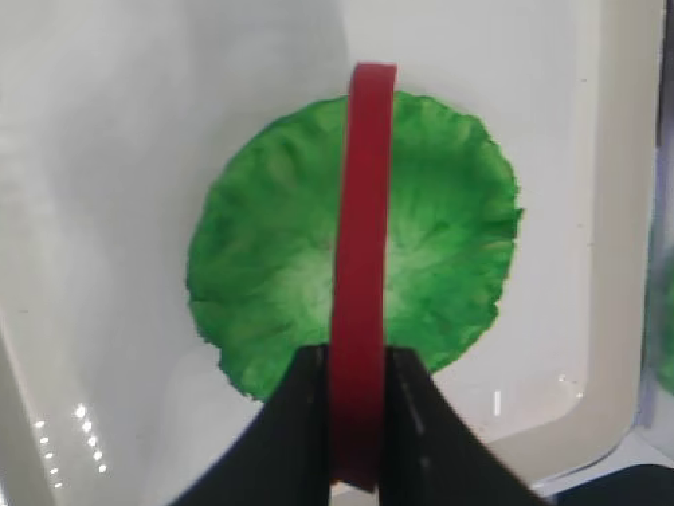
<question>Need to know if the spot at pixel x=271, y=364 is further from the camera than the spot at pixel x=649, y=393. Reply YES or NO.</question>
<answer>NO</answer>
